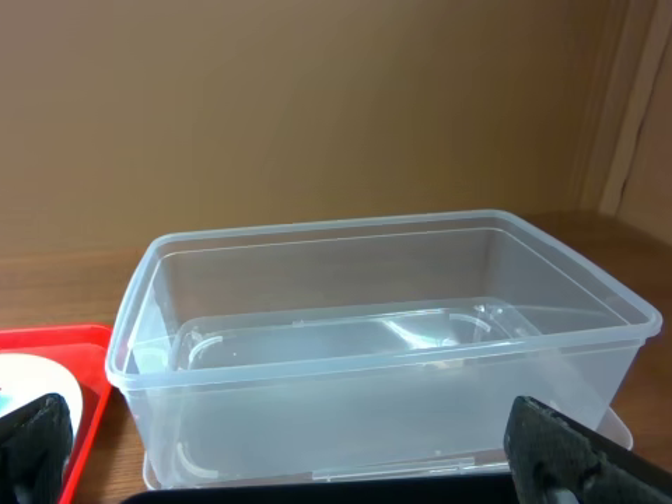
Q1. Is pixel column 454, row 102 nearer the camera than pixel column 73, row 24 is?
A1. No

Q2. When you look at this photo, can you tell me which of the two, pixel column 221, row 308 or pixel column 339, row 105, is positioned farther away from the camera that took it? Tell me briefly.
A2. Pixel column 339, row 105, I'd say.

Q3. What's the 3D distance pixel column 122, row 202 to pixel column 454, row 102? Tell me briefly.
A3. The distance is about 17.0 inches.

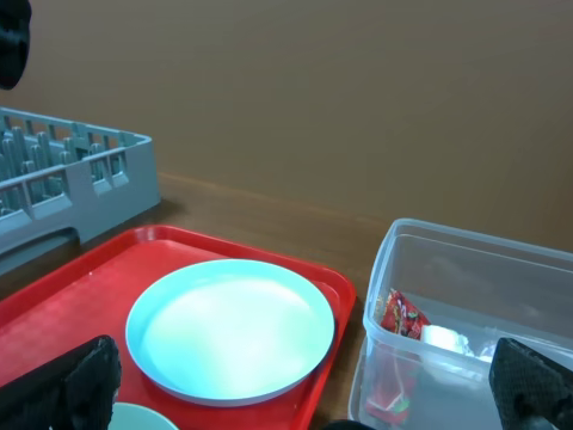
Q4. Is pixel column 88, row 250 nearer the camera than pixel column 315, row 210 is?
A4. Yes

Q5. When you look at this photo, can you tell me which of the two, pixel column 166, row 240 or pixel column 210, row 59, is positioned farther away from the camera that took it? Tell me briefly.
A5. Pixel column 210, row 59, I'd say.

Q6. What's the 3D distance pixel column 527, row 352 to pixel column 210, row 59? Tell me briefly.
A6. The distance is about 24.6 inches.

